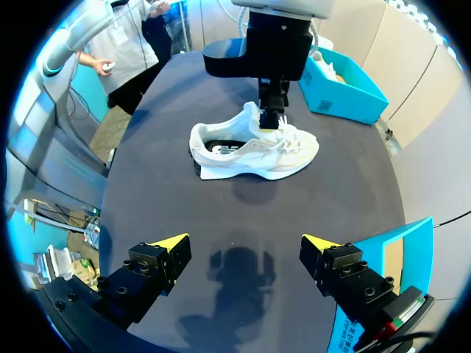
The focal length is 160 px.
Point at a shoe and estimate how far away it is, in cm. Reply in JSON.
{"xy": [232, 137], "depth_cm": 32.8}
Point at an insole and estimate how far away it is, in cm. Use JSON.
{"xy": [216, 146], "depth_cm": 32.5}
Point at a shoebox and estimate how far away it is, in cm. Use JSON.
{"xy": [357, 99], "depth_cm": 35.1}
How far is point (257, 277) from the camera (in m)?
0.27
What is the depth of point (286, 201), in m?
0.33
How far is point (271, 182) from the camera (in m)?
0.35
